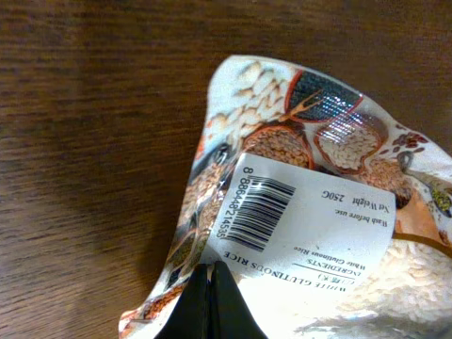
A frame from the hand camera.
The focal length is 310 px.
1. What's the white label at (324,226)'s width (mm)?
Approx. 34 mm
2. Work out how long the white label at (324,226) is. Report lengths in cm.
Approx. 5.2 cm
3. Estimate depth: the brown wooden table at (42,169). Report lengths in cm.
Approx. 6.0 cm
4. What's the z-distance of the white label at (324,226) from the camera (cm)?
Approx. 8.8 cm
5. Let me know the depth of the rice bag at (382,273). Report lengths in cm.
Approx. 9.5 cm
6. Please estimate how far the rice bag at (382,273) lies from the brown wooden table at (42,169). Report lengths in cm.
Approx. 9.9 cm
